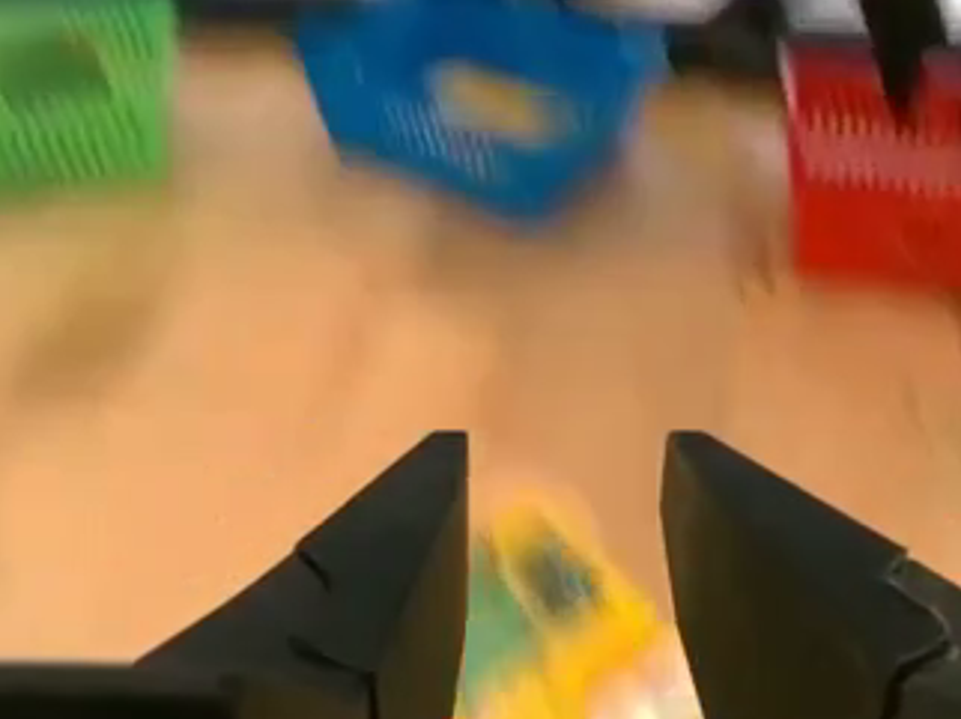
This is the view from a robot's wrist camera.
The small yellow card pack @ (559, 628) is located 20 cm from the end effector's fingertips.
